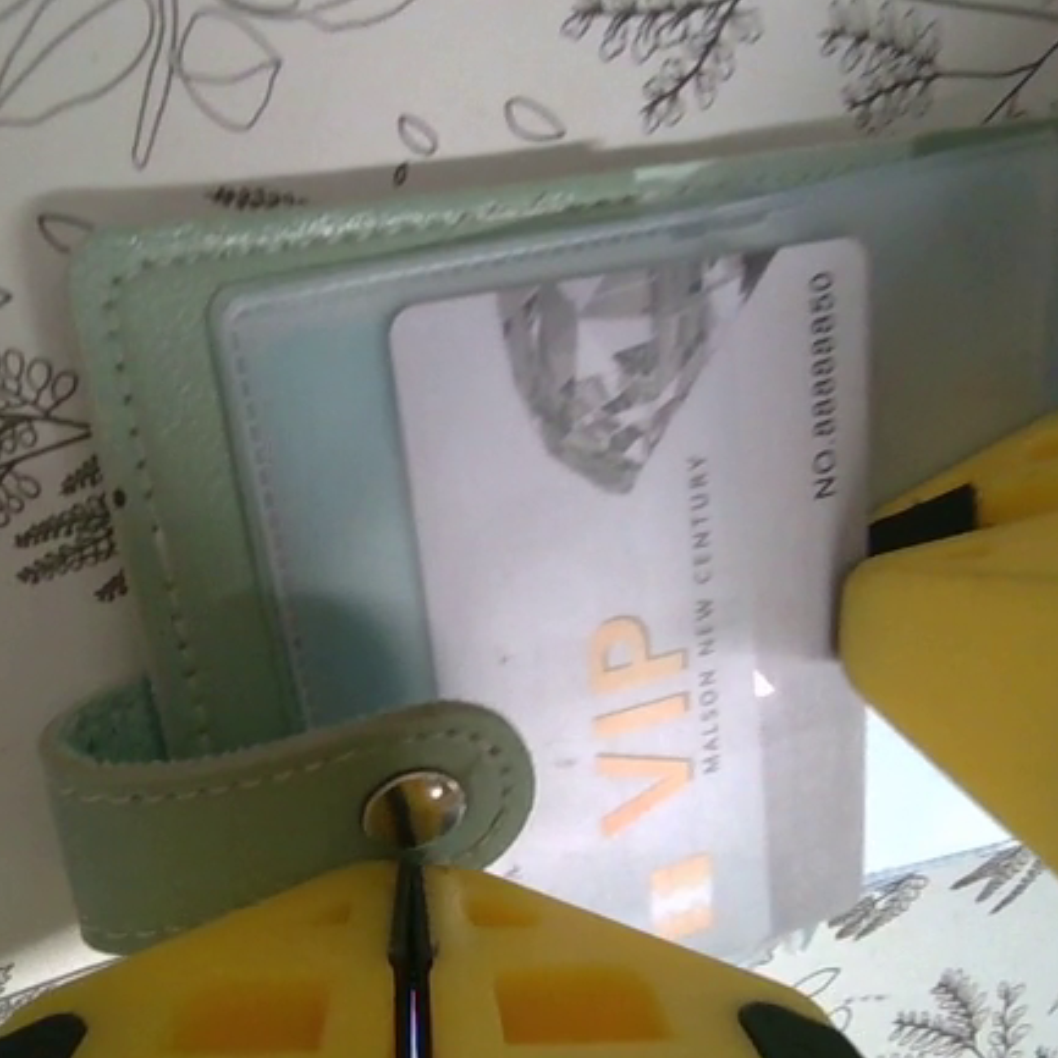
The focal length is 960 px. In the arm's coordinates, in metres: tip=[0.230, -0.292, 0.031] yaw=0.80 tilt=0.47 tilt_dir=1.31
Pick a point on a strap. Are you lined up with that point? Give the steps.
Strap: at (172, 844)
Going straight down, the gripper lands at: (351, 829)
Gap right in the picture ~ -0.022 m
Gap up in the picture ~ 0.011 m
Picture right, in the arm's axes = (cos(yaw), sin(yaw)) = (cos(0.80), sin(0.80)) = (0.697, 0.717)
Picture up, in the arm's axes = (-sin(yaw), cos(yaw)) = (-0.717, 0.697)
Move = gap right * picture right + gap up * picture up = -0.022 * (0.697, 0.717) + 0.011 * (-0.717, 0.697) = (-0.023, -0.008) m
Goal = tip + move = (0.230, -0.292) + (-0.023, -0.008) = (0.207, -0.300) m
Length of the move = sqrt((-0.023)**2 + (-0.008)**2) = 0.024 m
Lined up (within 0.02 m)? 0.024 >= 0.02, so no
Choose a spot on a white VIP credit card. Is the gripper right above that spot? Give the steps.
White VIP credit card: at (634, 445)
Going straight down, the gripper lands at: (351, 829)
Gap right in the picture ~ 0.030 m
Gap up in the picture ~ 0.043 m
Picture right, in the arm's axes = (cos(yaw), sin(yaw)) = (cos(0.80), sin(0.80)) = (0.697, 0.717)
Picture up, in the arm's axes = (-sin(yaw), cos(yaw)) = (-0.717, 0.697)
Move = gap right * picture right + gap up * picture up = 0.030 * (0.697, 0.717) + 0.043 * (-0.717, 0.697) = (-0.010, 0.051) m
Goal = tip + move = (0.230, -0.292) + (-0.010, 0.051) = (0.220, -0.241) m
Length of the move = sqrt((-0.010)**2 + 0.051**2) = 0.052 m
Lined up (within 0.02 m)? 0.052 >= 0.02, so no
